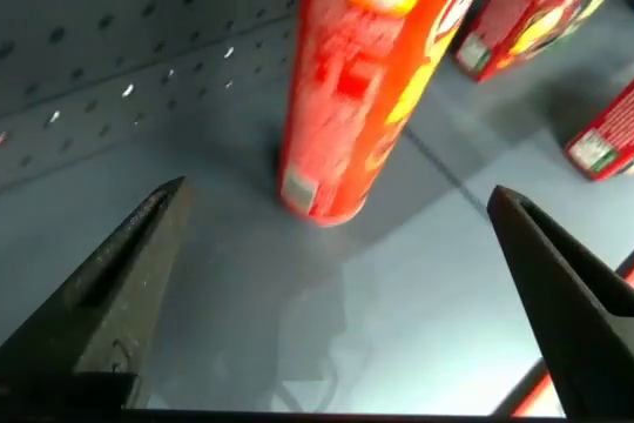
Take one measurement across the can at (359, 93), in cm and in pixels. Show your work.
Real size ≈ 6.0 cm
Edges: (297, 60), (407, 119)
Size in the image = √((407 − 297)² + (119 − 60)²) = 125 px
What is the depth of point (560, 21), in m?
0.335
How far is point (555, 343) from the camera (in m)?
0.091
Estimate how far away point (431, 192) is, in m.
0.298
